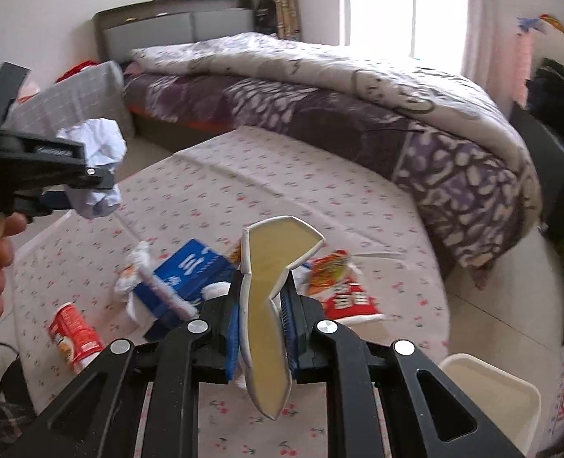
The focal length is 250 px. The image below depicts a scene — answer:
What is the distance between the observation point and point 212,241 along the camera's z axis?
1.127 feet

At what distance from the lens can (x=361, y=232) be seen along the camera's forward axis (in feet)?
1.144

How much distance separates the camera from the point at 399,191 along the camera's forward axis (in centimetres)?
43.5

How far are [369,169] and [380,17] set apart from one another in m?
2.353

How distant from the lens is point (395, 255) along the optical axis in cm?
32.0

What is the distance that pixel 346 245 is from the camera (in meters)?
0.333

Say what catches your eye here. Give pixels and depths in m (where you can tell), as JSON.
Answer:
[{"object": "squashed white paper cup", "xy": [268, 298]}, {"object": "white plastic bin", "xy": [498, 392]}, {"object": "red snack tube", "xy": [75, 339], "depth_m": 0.181}, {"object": "purple quilt", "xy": [346, 92], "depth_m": 0.534}, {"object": "blue carton", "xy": [186, 273], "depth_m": 0.268}, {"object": "red noodle wrapper", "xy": [340, 285], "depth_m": 0.229}]

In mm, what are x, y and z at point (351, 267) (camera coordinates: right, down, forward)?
(68, 38, 239)

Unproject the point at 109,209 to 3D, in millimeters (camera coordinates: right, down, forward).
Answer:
(-156, -16, 191)

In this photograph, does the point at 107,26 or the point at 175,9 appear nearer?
the point at 107,26

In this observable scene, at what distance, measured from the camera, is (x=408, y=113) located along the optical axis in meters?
0.455

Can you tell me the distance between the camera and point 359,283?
0.228 m

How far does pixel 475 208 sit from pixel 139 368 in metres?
0.501

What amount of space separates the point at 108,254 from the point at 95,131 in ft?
0.699

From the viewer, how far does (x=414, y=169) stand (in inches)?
16.95

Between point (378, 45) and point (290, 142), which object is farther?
point (378, 45)

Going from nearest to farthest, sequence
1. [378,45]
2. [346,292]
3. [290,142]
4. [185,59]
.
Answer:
[346,292] → [290,142] → [185,59] → [378,45]

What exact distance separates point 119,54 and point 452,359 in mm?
1997
